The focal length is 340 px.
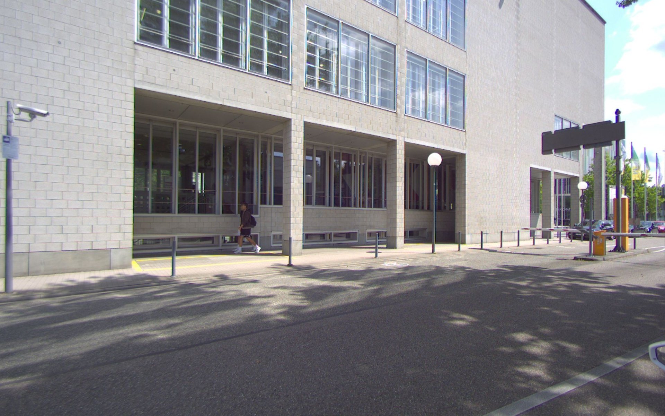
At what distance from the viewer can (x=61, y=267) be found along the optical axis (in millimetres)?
8177

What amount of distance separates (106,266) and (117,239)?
84 cm

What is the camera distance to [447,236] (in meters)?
20.9

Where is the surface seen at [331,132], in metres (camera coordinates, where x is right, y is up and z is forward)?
(-0.19, 3.68, 16.81)

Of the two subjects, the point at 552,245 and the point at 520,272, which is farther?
the point at 552,245

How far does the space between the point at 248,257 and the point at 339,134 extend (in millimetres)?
7409

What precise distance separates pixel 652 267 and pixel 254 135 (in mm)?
14096

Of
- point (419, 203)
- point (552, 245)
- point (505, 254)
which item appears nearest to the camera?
point (505, 254)

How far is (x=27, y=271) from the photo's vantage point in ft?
24.6

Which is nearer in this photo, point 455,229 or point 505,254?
point 505,254

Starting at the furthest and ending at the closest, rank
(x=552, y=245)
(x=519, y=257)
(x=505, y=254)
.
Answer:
(x=552, y=245) → (x=505, y=254) → (x=519, y=257)

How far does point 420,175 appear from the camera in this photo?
844 inches

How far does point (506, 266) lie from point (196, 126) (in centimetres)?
1172

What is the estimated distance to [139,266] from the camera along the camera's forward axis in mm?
8723

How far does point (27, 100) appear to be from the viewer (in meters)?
6.68

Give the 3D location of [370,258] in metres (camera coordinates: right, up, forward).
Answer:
(1.16, -1.50, 11.19)

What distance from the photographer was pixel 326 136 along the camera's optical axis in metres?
16.2

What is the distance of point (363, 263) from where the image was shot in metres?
9.95

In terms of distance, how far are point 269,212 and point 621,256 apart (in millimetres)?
13329

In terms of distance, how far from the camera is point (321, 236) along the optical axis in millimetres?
16098

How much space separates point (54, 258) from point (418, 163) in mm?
17859

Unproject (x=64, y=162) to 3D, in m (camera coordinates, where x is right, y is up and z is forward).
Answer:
(-6.65, 1.12, 8.38)
